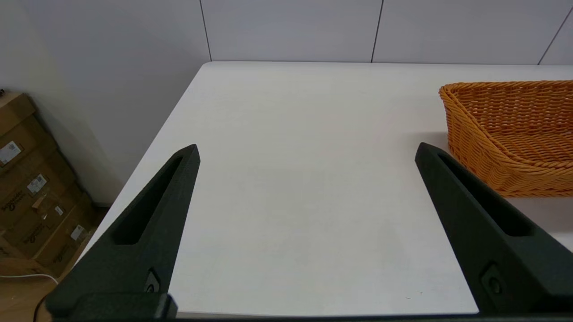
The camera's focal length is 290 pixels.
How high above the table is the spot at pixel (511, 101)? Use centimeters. It's 7.2 cm up.
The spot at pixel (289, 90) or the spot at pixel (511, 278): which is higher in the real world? It's the spot at pixel (511, 278).
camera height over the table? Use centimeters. The camera is at 29.5 cm.
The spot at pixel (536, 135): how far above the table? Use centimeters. Its height is 2.1 cm.
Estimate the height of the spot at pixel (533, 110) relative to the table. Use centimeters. It's 5.8 cm up.
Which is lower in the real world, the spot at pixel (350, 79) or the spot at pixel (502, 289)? The spot at pixel (350, 79) is lower.
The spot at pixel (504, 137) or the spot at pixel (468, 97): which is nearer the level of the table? The spot at pixel (504, 137) is lower.
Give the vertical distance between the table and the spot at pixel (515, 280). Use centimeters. Its height is 22.8 cm.
